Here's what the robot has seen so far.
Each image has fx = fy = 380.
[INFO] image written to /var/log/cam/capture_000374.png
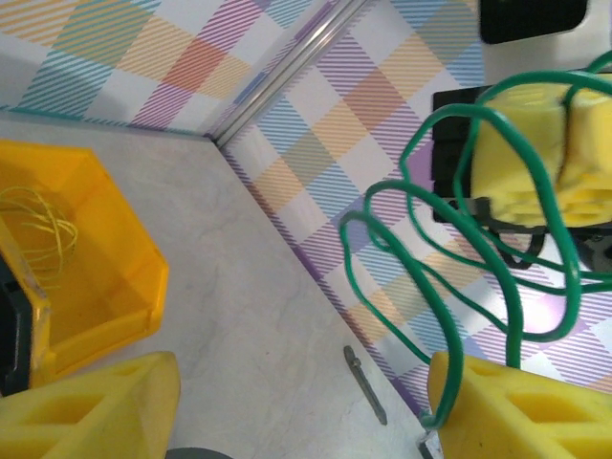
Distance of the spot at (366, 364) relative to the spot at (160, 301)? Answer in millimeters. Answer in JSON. {"answer_mm": 468}
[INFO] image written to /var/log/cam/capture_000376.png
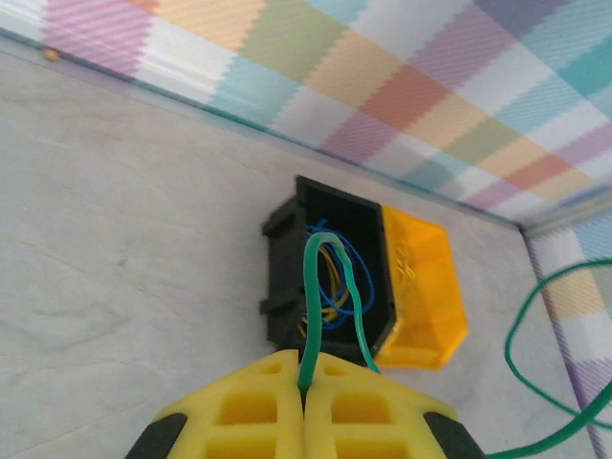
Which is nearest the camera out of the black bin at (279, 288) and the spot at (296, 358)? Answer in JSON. {"answer": "spot at (296, 358)"}
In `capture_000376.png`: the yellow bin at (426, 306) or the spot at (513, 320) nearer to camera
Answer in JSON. {"answer": "yellow bin at (426, 306)"}
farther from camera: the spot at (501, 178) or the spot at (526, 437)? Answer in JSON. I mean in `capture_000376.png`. {"answer": "spot at (501, 178)"}
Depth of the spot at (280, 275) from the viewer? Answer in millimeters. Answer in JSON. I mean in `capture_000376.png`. {"answer_mm": 381}
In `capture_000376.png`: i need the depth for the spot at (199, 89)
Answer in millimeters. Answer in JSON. {"answer_mm": 449}
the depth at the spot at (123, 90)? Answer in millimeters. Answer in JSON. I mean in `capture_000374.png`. {"answer_mm": 533}
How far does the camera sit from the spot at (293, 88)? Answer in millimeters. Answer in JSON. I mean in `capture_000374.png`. {"answer_mm": 783}
